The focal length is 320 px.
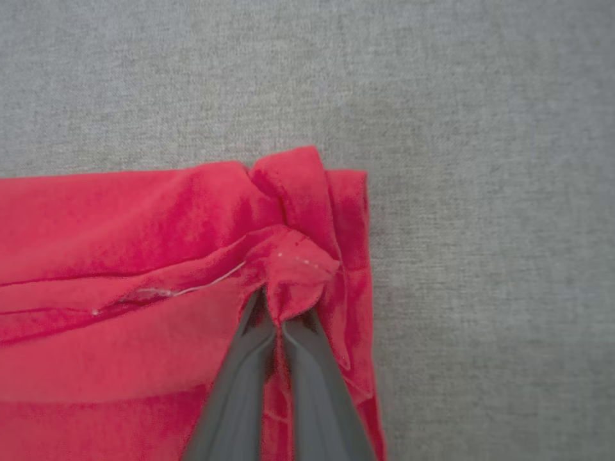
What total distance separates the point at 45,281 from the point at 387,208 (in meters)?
0.129

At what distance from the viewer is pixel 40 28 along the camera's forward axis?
0.152m

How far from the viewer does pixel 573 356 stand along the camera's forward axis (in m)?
0.103

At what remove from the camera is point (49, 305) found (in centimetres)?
10.6

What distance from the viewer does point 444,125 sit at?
0.407 feet

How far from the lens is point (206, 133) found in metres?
0.127

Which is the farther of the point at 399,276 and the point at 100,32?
the point at 100,32

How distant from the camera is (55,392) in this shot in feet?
0.327

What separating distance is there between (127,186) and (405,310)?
11.2 centimetres

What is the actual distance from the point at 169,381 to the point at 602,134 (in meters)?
0.174

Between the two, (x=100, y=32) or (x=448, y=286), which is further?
(x=100, y=32)

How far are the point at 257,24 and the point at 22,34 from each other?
12.7cm

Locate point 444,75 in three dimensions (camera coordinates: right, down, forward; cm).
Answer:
(5.1, -5.8, 13.0)

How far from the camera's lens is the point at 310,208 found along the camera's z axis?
10.6 centimetres

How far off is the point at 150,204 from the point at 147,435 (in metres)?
0.082

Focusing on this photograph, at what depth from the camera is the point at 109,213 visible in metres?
0.116

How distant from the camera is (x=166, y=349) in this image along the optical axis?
0.102m

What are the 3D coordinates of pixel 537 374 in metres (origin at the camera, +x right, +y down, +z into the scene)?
(0.072, 0.045, 0.102)

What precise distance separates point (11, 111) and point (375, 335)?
0.621 ft

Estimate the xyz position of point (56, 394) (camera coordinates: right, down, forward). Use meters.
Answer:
(-0.090, 0.059, 0.100)
